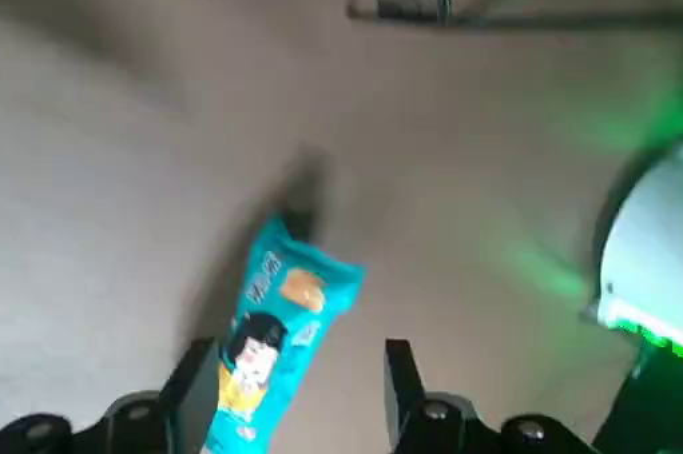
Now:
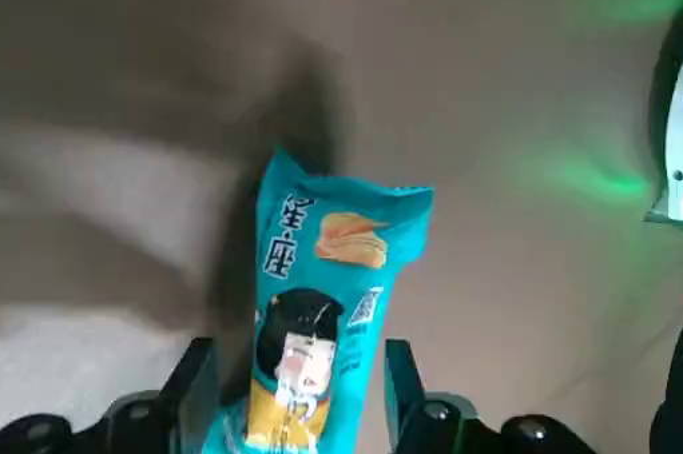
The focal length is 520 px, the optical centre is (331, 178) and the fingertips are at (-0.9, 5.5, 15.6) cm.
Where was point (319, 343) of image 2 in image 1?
[268, 349]
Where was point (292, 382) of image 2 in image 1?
[244, 369]
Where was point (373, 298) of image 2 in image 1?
[312, 330]
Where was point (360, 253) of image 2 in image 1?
[307, 299]
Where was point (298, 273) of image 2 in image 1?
[266, 301]
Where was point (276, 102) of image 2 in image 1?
[282, 185]
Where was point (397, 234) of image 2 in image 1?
[334, 293]
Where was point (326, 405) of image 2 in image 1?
[264, 390]
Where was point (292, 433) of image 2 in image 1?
[237, 402]
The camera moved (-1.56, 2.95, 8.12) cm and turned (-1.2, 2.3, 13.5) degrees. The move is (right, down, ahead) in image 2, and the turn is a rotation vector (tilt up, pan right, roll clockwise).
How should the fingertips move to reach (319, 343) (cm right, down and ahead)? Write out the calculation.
Match in image 1: (268, 349)
Lens distortion: small
With the camera's turn undone = (268, 349) rotated by (1.2, -2.3, -13.5) degrees = (288, 350)
Parallax in x = 288 - 319 = -31 px
Pixels from centre = 288 - 331 = -43 px
Depth = (focal length · move right - pixels from centre · move ahead) / parallax = (520 · (-1.56) - (-43) · 8.12) / (-31) = (-811.2 - (-349.16)) / (-31) = -462.04 / (-31) = 14.9 cm
Right of the camera = (x - centre x) · depth / focal length = (319 - 331) · 14.9 / 520 = -0.3 cm
Down from the camera = (y - centre y) · depth / focal length = (343 - 178) · 14.9 / 520 = 4.7 cm
From the fingertips = (right, down, depth) - fingertips = (-0.3, 4.7, 14.9) - (-0.9, 5.5, 15.6) = (0.6, -0.8, -0.7) cm
Between the fingers? yes
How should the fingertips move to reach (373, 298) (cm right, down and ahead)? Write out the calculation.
Match in image 1: (312, 330)
Lens distortion: small
With the camera's turn undone = (312, 330) rotated by (1.2, -2.3, -13.5) degrees = (326, 321)
Parallax in x = 326 - 373 = -47 px
Pixels from centre = 326 - 331 = -5 px
Depth = (focal length · move right - pixels from centre · move ahead) / parallax = (520 · (-1.56) - (-5) · 8.12) / (-47) = (-811.2 - (-40.6)) / (-47) = -770.6 / (-47) = 16.4 cm
Right of the camera = (x - centre x) · depth / focal length = (373 - 331) · 16.4 / 520 = 1.3 cm
Down from the camera = (y - centre y) · depth / focal length = (298 - 178) · 16.4 / 520 = 3.8 cm
From the fingertips = (right, down, depth) - fingertips = (1.3, 3.8, 16.4) - (-0.9, 5.5, 15.6) = (2.2, -1.7, 0.8) cm
Between the fingers? maybe
